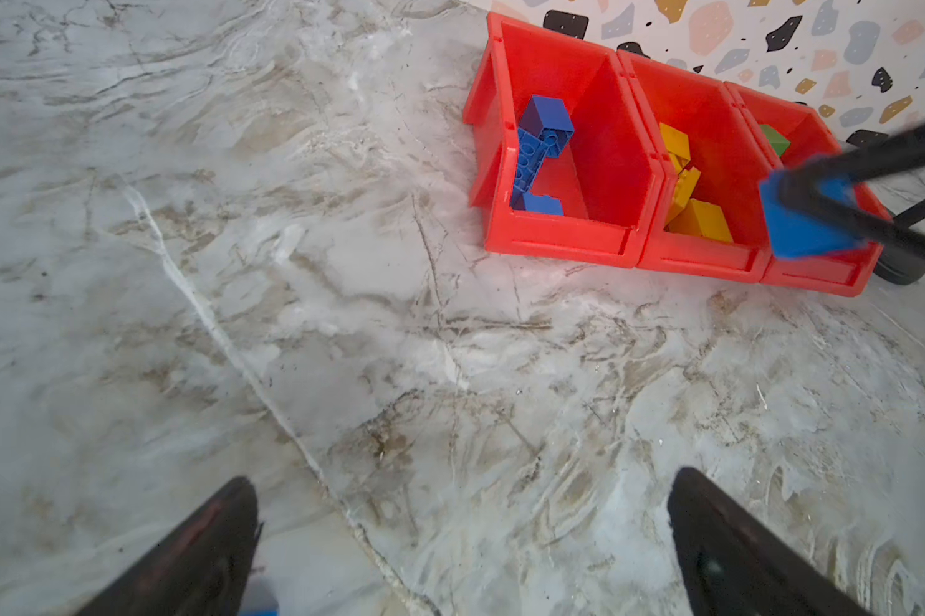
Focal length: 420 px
[request] Suppose the picture were reflected as in a mirror. Where would the square yellow brick at pixel (691, 178) sit relative to the gripper, right or left?
(a) left
(b) right
[reply] a
[request] To move the square yellow brick at pixel (691, 178) to the centre of the picture, should it be slid right or left?
(a) right
(b) left
[reply] b
